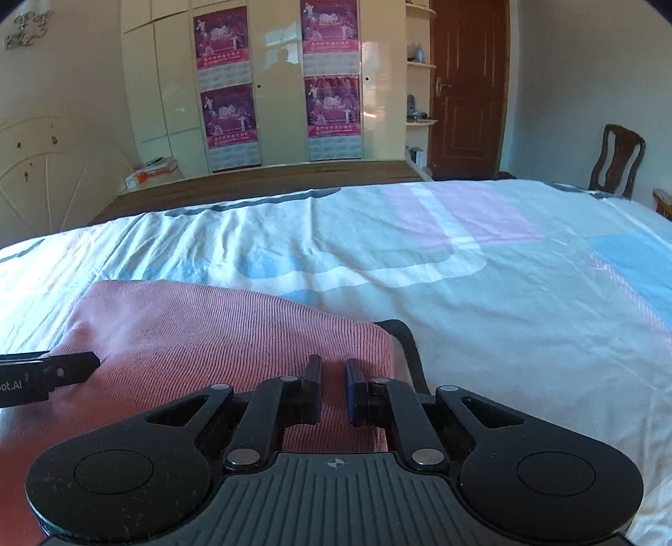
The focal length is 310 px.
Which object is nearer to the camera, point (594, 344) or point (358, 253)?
point (594, 344)

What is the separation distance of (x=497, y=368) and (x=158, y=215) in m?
0.435

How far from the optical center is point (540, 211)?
0.326 meters

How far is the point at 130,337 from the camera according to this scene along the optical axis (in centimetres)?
15.0

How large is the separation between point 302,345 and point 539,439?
108mm

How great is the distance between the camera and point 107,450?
0.158 ft

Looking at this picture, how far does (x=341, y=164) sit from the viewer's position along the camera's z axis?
1.685m

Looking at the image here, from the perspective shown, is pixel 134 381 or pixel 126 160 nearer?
pixel 134 381

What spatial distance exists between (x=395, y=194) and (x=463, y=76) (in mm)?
2783

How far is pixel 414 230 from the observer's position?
0.300m

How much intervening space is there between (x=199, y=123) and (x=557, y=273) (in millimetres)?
2389

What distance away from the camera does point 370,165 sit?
1649 mm

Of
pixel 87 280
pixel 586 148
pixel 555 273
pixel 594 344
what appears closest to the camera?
pixel 594 344

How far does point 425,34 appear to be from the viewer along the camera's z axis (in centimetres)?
190.9

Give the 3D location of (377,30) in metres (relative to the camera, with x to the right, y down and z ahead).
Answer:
(0.291, -1.811, 1.612)

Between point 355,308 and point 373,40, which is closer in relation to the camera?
point 355,308

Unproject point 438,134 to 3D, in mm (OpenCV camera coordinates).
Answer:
(937, -1429, 2513)

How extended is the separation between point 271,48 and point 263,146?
2.457ft

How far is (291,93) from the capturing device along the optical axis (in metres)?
1.872

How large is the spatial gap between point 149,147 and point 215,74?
0.767 meters

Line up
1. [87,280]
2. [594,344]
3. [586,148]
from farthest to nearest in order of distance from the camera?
1. [586,148]
2. [87,280]
3. [594,344]

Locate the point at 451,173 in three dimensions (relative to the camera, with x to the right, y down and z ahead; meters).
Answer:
(1.118, -1.136, 2.752)
